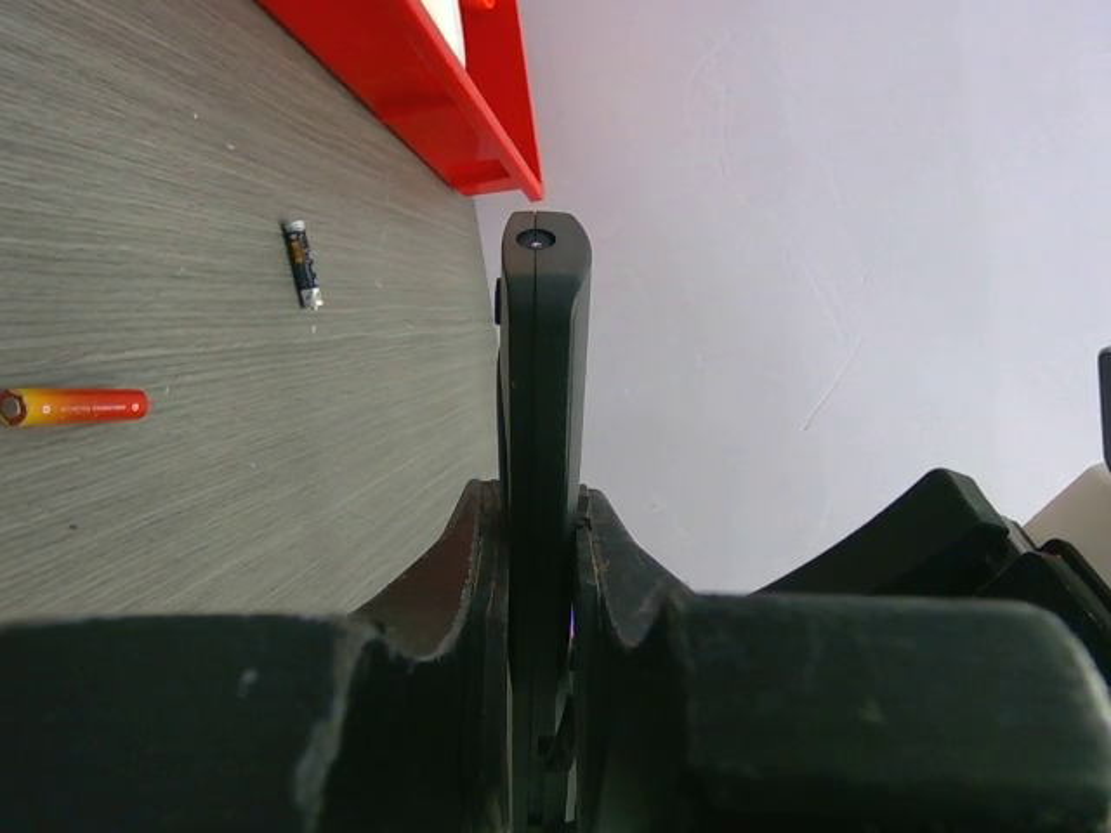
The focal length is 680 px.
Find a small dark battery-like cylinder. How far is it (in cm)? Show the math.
Position in the image: (302, 264)
Opposite edges: (292, 220), (312, 310)
Apparent span = sqrt((312 - 292)^2 + (310 - 220)^2) = 92 px
Physical span: about 4.3 cm
Depth = focal length * physical span / apparent span = 680 * 4.3 / 92 = 31.8 cm
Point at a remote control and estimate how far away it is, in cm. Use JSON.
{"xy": [544, 400], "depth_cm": 10.0}
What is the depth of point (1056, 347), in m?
0.67
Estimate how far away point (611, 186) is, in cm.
70.7
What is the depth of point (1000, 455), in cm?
69.1
